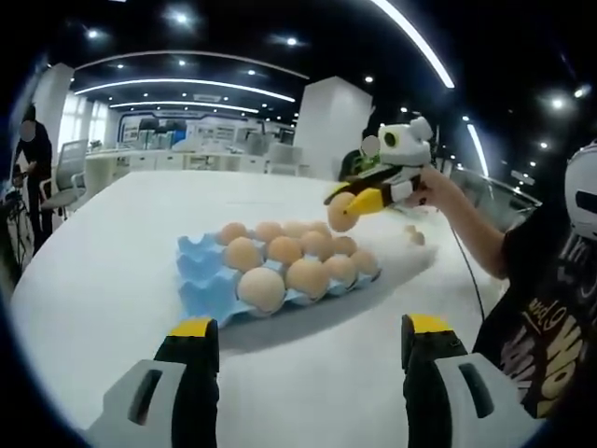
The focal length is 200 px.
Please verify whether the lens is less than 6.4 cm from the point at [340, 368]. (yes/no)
No

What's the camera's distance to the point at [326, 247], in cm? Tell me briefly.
In camera coordinates, the point at [326, 247] has a depth of 24.4 cm.

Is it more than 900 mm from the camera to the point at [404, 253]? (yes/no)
No

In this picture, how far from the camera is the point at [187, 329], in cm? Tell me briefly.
The estimated depth of the point at [187, 329] from the camera is 7.9 cm.

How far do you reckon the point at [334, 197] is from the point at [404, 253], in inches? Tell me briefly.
Measured point to point, the point at [334, 197] and the point at [404, 253] are 9.5 in apart.

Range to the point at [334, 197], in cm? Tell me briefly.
From the viewpoint of this photo, the point at [334, 197] is 26.5 cm away.

